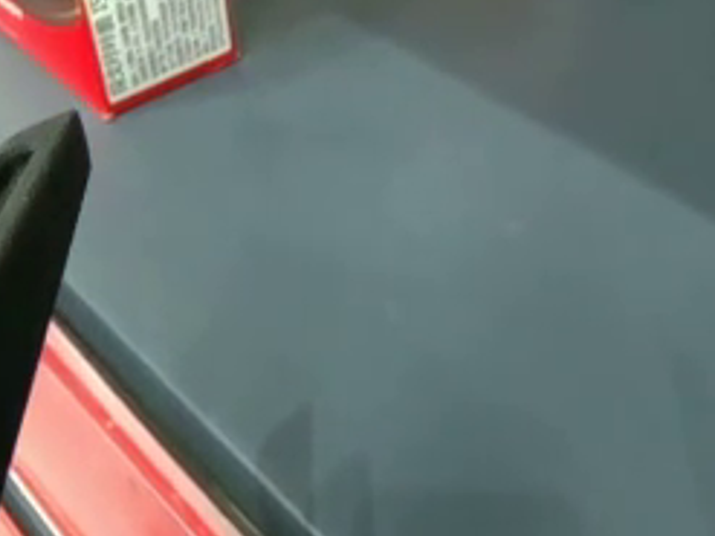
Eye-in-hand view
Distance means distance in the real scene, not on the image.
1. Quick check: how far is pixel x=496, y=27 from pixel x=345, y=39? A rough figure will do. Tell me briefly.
Best guess: 5 cm.
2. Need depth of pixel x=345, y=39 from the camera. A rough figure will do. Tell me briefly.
The camera is 33 cm from pixel x=345, y=39.
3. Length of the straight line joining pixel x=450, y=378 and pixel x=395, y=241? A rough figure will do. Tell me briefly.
Approximately 5 cm.
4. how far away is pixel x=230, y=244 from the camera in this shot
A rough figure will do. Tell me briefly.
Its depth is about 26 cm.
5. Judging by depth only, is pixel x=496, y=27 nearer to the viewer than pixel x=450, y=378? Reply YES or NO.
NO.
